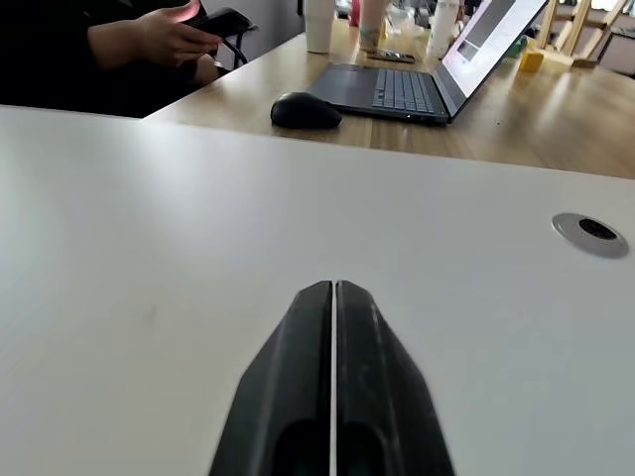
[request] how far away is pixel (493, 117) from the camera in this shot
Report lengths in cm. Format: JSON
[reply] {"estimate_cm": 45.7}
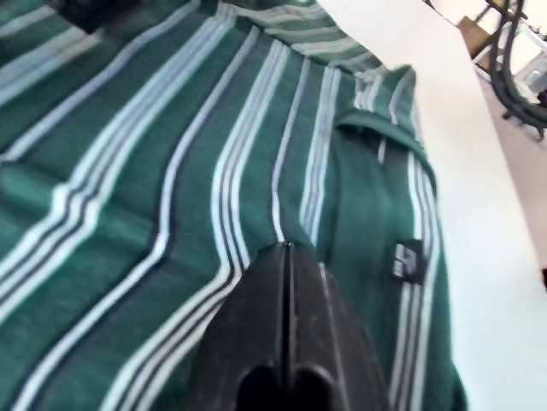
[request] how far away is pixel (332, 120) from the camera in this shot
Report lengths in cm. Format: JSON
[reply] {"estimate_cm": 16.7}
